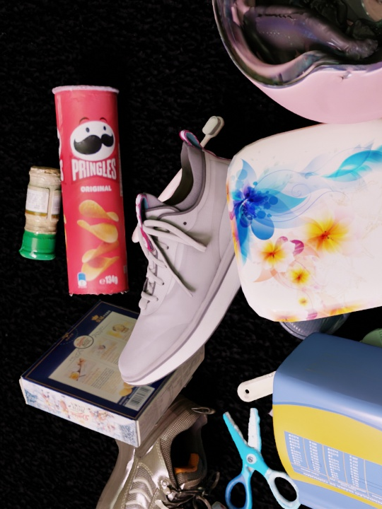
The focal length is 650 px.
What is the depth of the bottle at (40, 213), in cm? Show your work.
Edges: (48, 167), (36, 260)
Physical size parallel to the image plane ≈ 11.4 cm
Size in pixels = sqrt((48 - 36)^2 + (260 - 167)^2) = 94 px
Depth = focal length * physical size / size in pixels = 650 * 11.4 / 94 = 78.8 cm
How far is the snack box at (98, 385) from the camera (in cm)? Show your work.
Edges: (51, 347), (168, 408)
Physical size parallel to the image plane ≈ 14.5 cm
Size in pixels = sqrt((168 - 51)^2 + (408 - 347)^2) = 132 px
Depth = focal length * physical size / size in pixels = 650 * 14.5 / 132 = 71.4 cm
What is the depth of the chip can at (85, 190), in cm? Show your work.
Edges: (84, 85), (96, 294)
Physical size parallel to the image plane ≈ 24.0 cm
Size in pixels = sqrt((96 - 84)^2 + (294 - 85)^2) = 209 px
Depth = focal length * physical size / size in pixels = 650 * 24.0 / 209 = 74.6 cm
